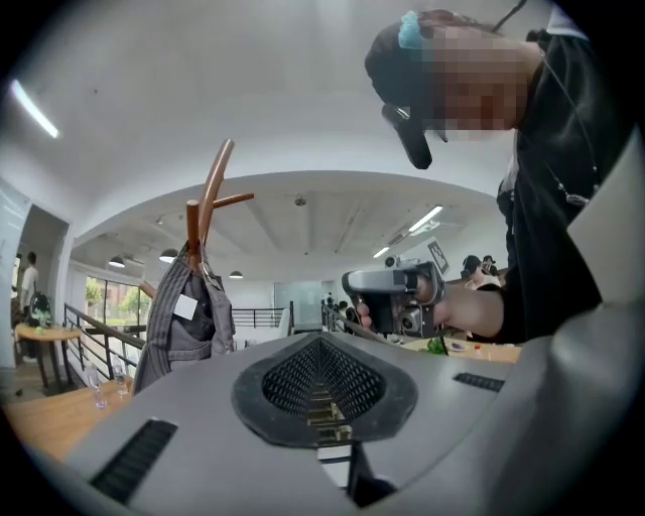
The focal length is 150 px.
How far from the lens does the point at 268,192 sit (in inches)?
46.91

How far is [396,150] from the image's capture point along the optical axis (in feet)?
3.635

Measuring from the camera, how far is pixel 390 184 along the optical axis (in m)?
1.163

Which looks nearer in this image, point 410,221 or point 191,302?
point 191,302

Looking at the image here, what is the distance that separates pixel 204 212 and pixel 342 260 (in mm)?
6666

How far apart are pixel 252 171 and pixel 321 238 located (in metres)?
4.494

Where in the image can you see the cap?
(179, 326)

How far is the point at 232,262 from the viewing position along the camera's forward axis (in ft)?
20.482

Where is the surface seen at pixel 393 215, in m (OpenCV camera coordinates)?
(2.012, -1.150, 3.857)

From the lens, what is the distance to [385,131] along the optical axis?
3.811 feet

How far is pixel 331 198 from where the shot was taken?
3.252m

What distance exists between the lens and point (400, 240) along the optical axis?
4017mm

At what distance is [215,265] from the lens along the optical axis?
6.118 m

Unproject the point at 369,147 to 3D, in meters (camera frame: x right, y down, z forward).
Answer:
(0.416, -0.925, 1.091)

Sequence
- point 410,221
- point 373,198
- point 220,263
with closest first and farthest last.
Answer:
1. point 373,198
2. point 410,221
3. point 220,263

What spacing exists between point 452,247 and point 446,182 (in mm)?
3726

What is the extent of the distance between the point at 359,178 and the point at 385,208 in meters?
2.845

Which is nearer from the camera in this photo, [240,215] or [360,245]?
[240,215]
